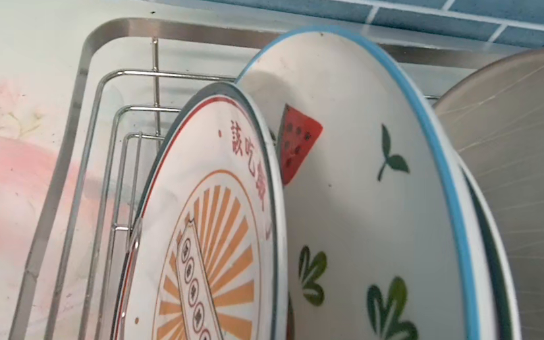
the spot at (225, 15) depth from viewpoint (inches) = 15.8
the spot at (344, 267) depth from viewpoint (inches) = 6.0
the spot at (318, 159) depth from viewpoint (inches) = 6.8
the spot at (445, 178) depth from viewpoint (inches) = 4.1
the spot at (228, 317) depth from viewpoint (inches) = 6.7
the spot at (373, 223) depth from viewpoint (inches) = 5.6
